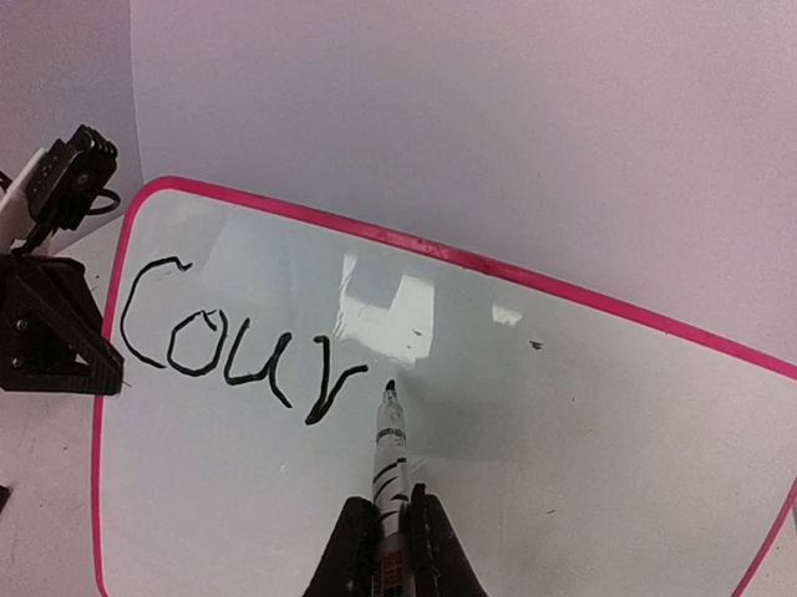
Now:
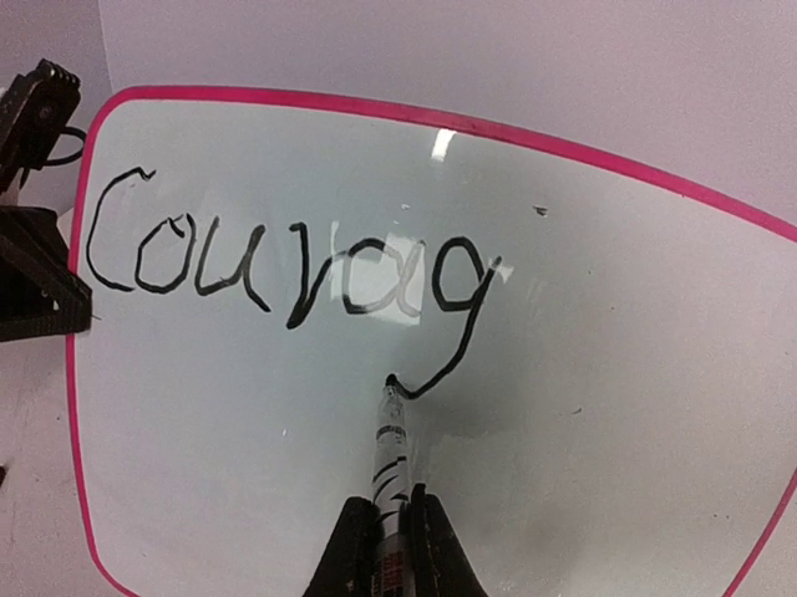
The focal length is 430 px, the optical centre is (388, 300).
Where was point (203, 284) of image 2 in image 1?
[232, 375]
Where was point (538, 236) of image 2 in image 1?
[531, 367]
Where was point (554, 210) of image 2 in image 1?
[547, 345]
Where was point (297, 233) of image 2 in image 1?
[320, 344]
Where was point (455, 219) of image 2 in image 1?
[460, 347]
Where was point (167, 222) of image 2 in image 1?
[201, 313]
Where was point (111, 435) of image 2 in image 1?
[131, 488]
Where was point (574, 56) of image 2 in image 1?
[588, 141]
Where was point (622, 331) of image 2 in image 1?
[596, 448]
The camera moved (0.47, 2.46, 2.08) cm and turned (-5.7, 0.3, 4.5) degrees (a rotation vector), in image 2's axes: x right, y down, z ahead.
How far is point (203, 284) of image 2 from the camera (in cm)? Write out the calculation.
Same point in image 1: (232, 375)
Lens distortion: too large to triangulate
Estimated depth: about 14.5 cm
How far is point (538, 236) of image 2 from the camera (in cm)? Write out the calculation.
Same point in image 1: (531, 367)
Lens distortion: small
Corrected for the turn = (531, 367) rotated by (5.7, -0.3, -4.5) degrees = (530, 313)
Disparity in y = 313 - 236 = 77 px
Pixels from centre = 313 - 300 = 13 px
Depth = (focal length * move down - pixels from centre * move ahead) / disparity = (430 * 2.46 - 13 * 2.08) / 77 = (1057.8 - 27.04) / 77 = 1030.76 / 77 = 13.4 cm
